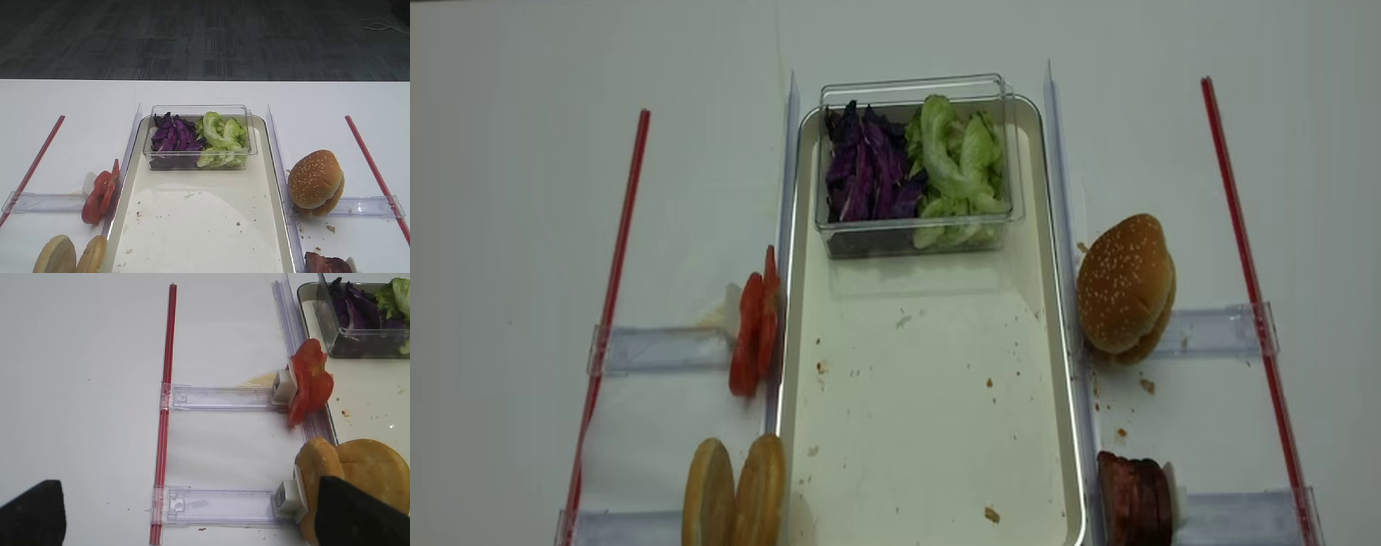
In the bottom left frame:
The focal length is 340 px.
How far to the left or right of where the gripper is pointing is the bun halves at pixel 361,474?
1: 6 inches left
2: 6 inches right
2
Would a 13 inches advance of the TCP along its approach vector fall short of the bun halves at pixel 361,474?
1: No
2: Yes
1
